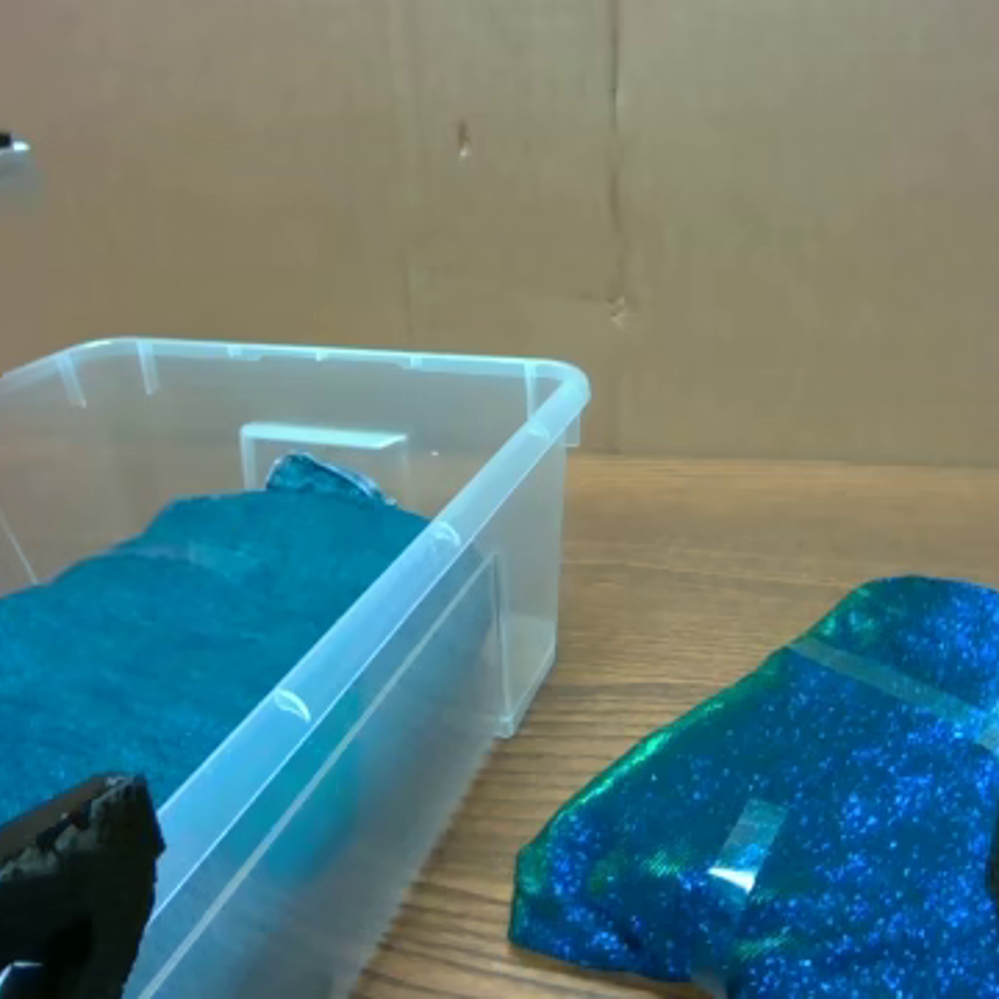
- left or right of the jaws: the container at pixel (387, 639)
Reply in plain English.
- The container at pixel (387, 639) is positioned to the gripper's left.
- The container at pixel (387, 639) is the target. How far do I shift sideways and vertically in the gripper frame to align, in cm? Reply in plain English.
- Aligning the claw with the container at pixel (387, 639) in the gripper's own frame takes 4.9 centimeters to the left and 6.0 centimeters down.
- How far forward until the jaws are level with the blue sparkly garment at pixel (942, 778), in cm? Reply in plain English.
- The forward offset of the blue sparkly garment at pixel (942, 778) from the gripper's fingertips along the tool axis is 15.1 centimeters.
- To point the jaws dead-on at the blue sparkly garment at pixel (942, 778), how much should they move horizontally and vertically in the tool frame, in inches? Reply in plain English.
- The alignment correction needed for the blue sparkly garment at pixel (942, 778) in the gripper frame is 4.6 inches to the right and 5.1 inches down.
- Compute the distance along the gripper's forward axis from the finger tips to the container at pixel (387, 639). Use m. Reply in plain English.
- Depth-wise, along the approach, the container at pixel (387, 639) lies in front of the fingers by 0.124 meters.
